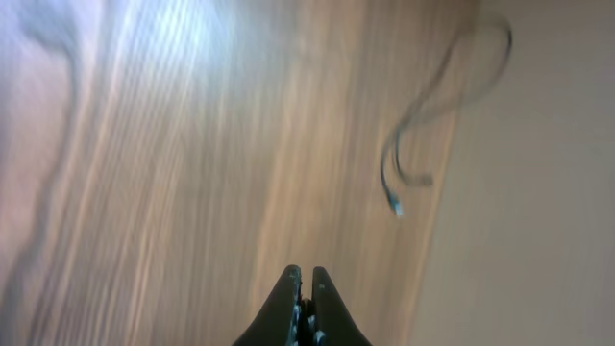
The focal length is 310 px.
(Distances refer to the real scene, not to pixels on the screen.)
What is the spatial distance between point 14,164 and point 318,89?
0.35 meters

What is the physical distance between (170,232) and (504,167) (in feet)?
1.77

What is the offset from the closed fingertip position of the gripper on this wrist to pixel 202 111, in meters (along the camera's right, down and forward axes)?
(-0.126, -0.108, 0.276)

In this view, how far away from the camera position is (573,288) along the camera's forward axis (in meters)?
0.44

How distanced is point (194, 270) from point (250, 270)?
0.08 meters

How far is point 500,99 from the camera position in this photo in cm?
55.7

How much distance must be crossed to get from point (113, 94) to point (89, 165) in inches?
3.08

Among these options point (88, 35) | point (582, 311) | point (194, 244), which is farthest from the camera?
point (582, 311)

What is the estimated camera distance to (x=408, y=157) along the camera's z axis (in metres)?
0.57

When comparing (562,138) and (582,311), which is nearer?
(582,311)

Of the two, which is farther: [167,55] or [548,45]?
[548,45]

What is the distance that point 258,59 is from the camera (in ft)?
1.30

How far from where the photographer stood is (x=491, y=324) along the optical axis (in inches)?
20.68

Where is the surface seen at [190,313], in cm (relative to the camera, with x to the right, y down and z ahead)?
(-15.2, 18.1, 39.9)

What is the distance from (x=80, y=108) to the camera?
310 millimetres

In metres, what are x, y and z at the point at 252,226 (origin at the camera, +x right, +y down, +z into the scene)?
(-0.077, 0.072, 0.427)

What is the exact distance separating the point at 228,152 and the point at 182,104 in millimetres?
78

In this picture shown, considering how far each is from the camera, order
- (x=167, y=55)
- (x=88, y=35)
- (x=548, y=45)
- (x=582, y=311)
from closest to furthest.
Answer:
(x=88, y=35) < (x=167, y=55) < (x=582, y=311) < (x=548, y=45)

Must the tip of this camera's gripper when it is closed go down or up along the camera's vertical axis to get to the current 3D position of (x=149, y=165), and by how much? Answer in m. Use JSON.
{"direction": "up", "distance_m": 0.043}

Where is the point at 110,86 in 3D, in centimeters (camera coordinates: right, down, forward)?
(-20.5, -9.1, 32.0)

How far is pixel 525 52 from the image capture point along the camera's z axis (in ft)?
1.74

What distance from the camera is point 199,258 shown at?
39.5 cm

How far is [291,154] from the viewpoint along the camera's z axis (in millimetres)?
442

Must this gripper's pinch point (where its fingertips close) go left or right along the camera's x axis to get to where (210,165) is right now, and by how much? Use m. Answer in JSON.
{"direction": "left", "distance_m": 0.120}

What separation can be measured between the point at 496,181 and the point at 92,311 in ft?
2.05

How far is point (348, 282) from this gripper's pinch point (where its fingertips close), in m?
0.47

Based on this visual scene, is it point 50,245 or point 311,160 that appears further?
point 311,160
